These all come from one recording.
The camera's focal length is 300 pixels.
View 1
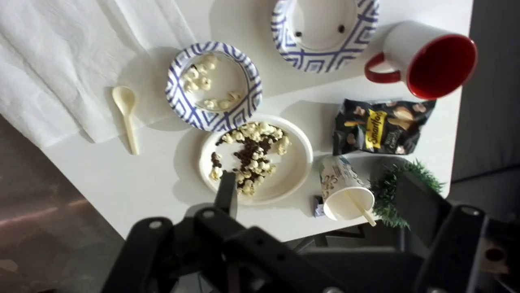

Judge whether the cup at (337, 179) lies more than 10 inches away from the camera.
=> yes
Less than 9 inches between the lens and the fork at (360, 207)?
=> no
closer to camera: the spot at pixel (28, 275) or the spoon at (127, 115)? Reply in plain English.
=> Of the spot at pixel (28, 275) and the spoon at (127, 115), the camera is closer to the spoon at (127, 115).
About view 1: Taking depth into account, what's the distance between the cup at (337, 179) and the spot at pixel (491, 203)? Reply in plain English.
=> distance from the cup at (337, 179) to the spot at pixel (491, 203) is roughly 62.8 inches
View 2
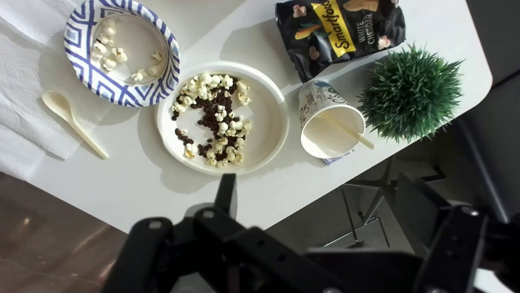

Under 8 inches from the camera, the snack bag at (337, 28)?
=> no
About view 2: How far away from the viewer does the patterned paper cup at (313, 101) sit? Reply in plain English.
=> The camera is separated from the patterned paper cup at (313, 101) by 16.5 inches.
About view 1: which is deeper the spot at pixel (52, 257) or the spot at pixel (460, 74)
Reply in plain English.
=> Of the two, the spot at pixel (52, 257) and the spot at pixel (460, 74), the farther is the spot at pixel (52, 257).
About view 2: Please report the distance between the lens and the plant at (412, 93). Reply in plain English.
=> The plant at (412, 93) appears at a camera distance of 15.1 inches.
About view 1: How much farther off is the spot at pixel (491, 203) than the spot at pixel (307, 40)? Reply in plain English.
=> Taking the spot at pixel (307, 40) as the reference, the spot at pixel (491, 203) is farther away by 46.1 inches.
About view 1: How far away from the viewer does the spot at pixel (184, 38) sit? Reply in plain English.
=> The camera sees the spot at pixel (184, 38) at a depth of 18.0 inches.
